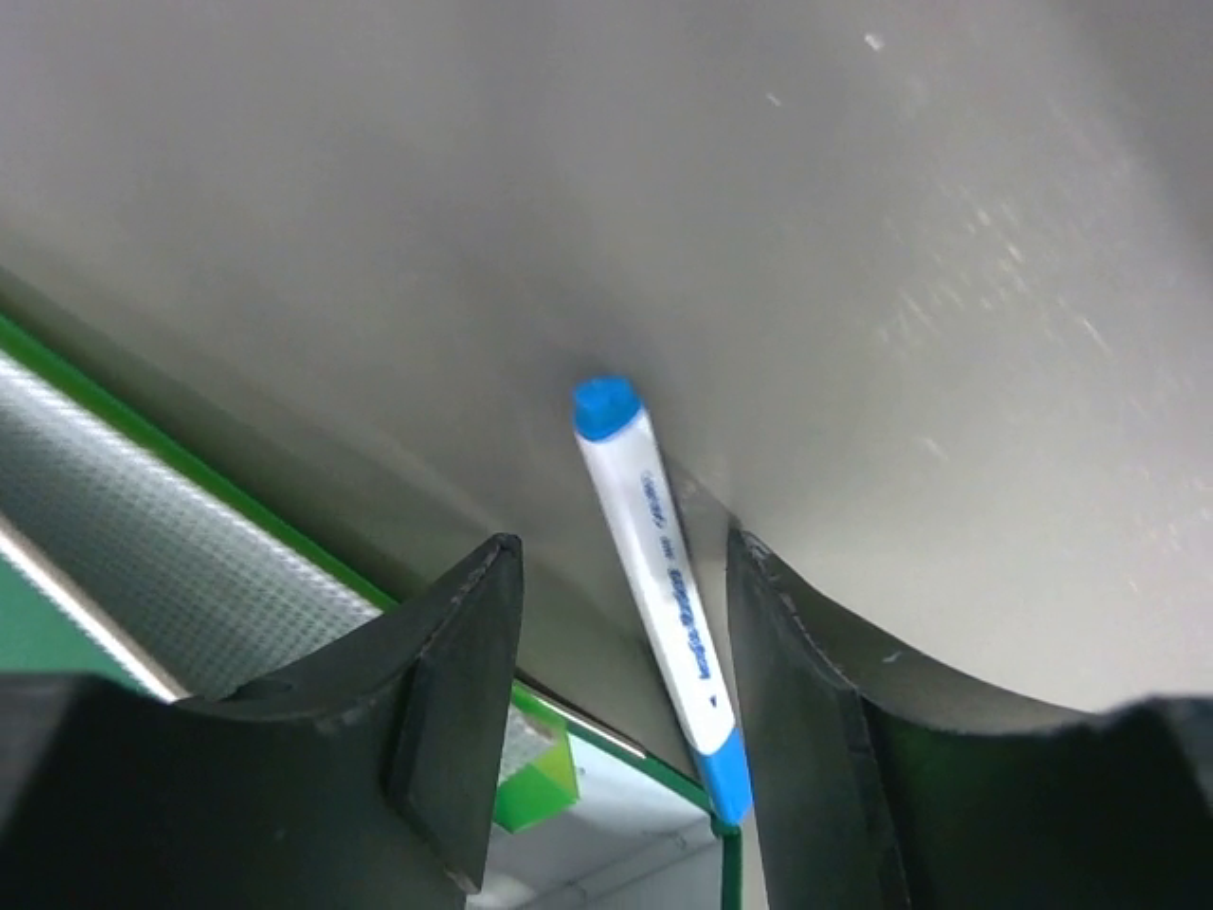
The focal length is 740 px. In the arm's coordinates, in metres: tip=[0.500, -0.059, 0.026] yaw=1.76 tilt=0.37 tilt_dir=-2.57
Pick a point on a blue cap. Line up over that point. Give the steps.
Blue cap: pixel (609, 402)
Where the gripper would land: (620, 551)
Error right in the picture ≈ 0.000 m
Error up in the picture ≈ 0.036 m
Picture right, in the arm's axes = (cos(yaw), sin(yaw)) = (cos(1.76), sin(1.76)) = (-0.188, 0.982)
Picture up, in the arm's axes = (-sin(yaw), cos(yaw)) = (-0.982, -0.188)
Move = error right × picture right + error up × picture up = 0.000 × (-0.188, 0.982) + 0.036 × (-0.982, -0.188) = (-0.035, -0.007) m
Goal = tip + move = (0.500, -0.059) + (-0.035, -0.007) = (0.465, -0.066) m
Length of the move = √((-0.035)² + (-0.007)²) = 0.036 m
Lined up already (within 0.02 m)? 0.036 ≥ 0.02, so no
